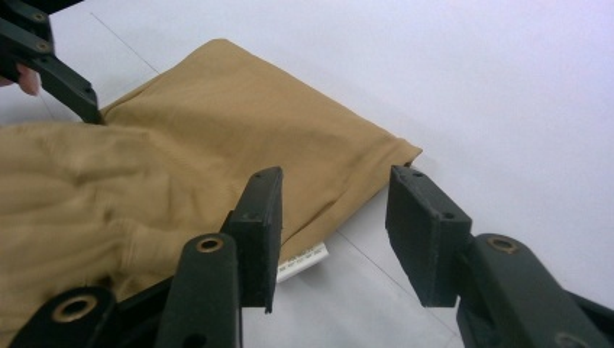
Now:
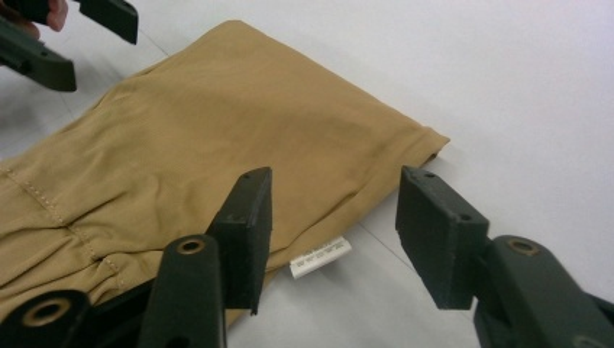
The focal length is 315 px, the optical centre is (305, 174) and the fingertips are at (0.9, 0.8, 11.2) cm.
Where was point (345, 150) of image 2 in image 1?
[326, 161]
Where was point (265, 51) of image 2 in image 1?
[249, 69]
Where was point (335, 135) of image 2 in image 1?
[316, 147]
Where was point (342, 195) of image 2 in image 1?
[322, 203]
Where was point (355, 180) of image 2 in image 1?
[334, 189]
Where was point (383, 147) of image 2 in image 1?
[360, 157]
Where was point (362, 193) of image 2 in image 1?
[340, 202]
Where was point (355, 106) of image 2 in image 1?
[334, 119]
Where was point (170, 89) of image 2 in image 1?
[159, 106]
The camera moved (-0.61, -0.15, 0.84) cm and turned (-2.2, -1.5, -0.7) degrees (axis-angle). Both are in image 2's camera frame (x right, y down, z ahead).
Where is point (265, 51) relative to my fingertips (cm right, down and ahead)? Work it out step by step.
In image 1: (249, 69)
Lens distortion: small
Corrected for the turn = (249, 69) rotated by (2.2, 1.5, 0.7) degrees = (258, 55)
Shift in x = 258 - 265 = -7 px, too small to triangulate
Depth: about 22.6 cm
Right of the camera = (x - centre x) * depth / focal length = (265 - 305) * 22.6 / 315 = -2.9 cm
Down from the camera = (y - centre y) * depth / focal length = (51 - 174) * 22.6 / 315 = -8.8 cm
Offset = (right, down, depth) - fingertips = (-2.9, -8.8, 22.6) - (0.9, 0.8, 11.2) = (-3.8, -9.6, 11.4) cm
Would closing now pinch that exact spot? no
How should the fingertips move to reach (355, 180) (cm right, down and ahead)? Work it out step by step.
In image 1: (334, 189)
Lens distortion: small
Corrected for the turn = (334, 189) rotated by (2.2, 1.5, 0.7) degrees = (342, 177)
Shift in x = 342 - 355 = -13 px
Pixels from centre = 342 - 305 = 37 px
Depth = (focal length * move right - pixels from centre * move ahead) / shift = (315 * (-0.61) - 37 * 0.84) / (-13) = (-192.15 - 31.08) / (-13) = -223.23 / (-13) = 17.2 cm
Right of the camera = (x - centre x) * depth / focal length = (355 - 305) * 17.2 / 315 = 2.7 cm
Down from the camera = (y - centre y) * depth / focal length = (180 - 174) * 17.2 / 315 = 0.3 cm
Offset = (right, down, depth) - fingertips = (2.7, 0.3, 17.2) - (0.9, 0.8, 11.2) = (1.8, -0.5, 6.0) cm
Would closing now pinch that exact spot? no
